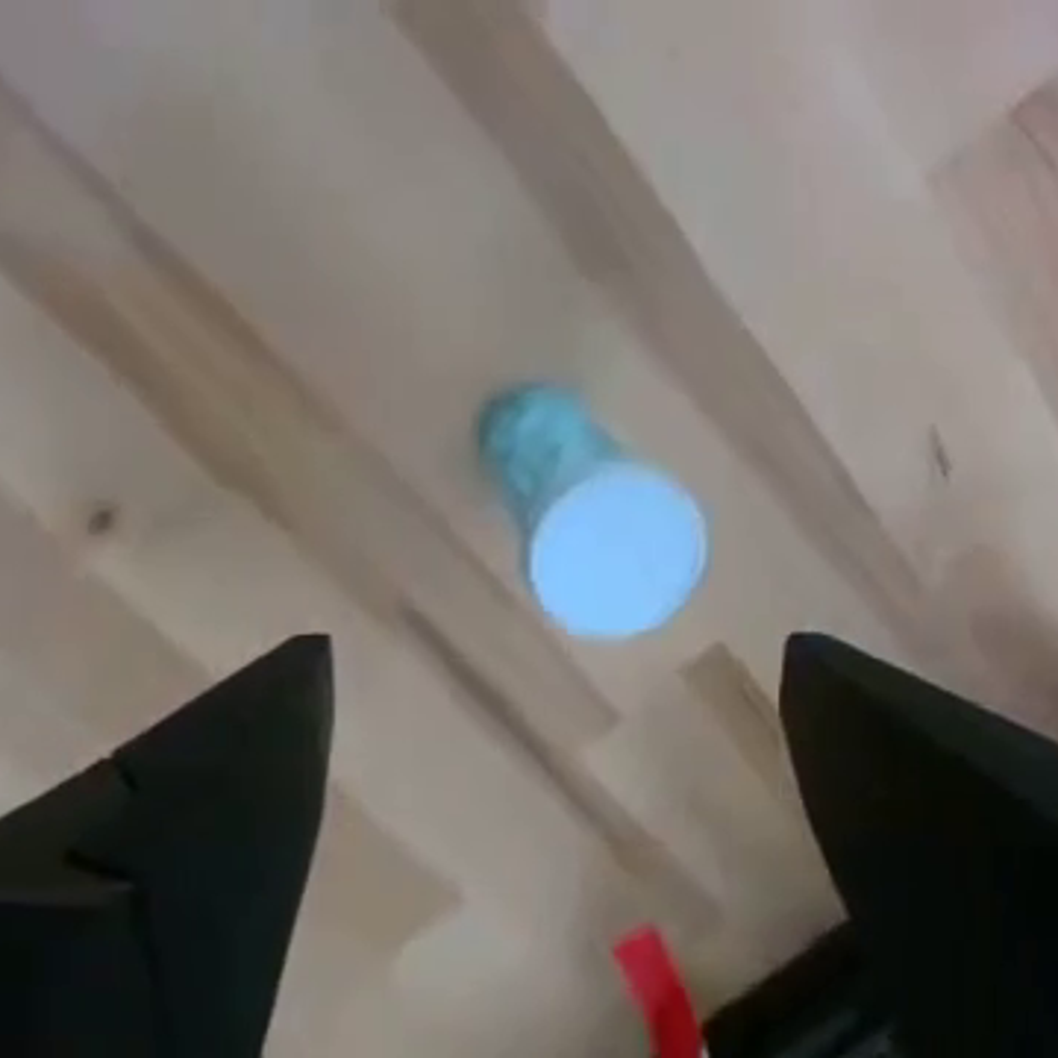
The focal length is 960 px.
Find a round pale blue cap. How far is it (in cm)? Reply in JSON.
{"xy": [618, 545], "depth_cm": 13.9}
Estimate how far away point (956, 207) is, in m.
0.192
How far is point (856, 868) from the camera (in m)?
0.092
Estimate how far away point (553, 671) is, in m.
0.214
